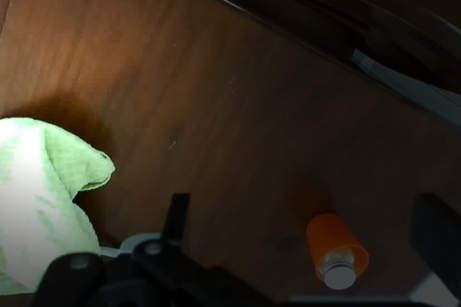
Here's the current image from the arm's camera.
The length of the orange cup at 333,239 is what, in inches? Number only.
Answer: 4.3
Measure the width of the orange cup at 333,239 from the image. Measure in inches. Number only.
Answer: 2.9
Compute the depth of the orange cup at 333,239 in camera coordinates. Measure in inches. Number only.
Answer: 22.8
